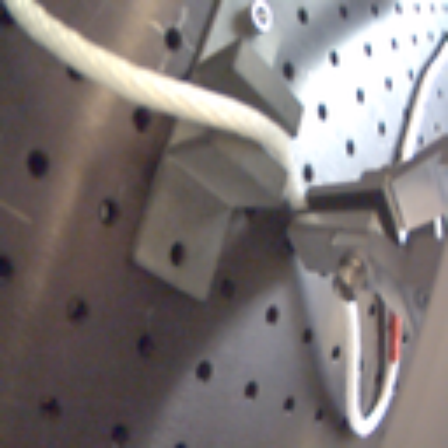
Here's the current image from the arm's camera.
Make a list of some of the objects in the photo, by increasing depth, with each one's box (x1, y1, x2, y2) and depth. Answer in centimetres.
1. white rope: [4, 0, 304, 206], 8.9 cm
2. gray metal bracket: [196, 38, 304, 136], 10.1 cm
3. gray metal bracket: [133, 133, 287, 301], 11.6 cm
4. white rope: [343, 301, 399, 438], 18.1 cm

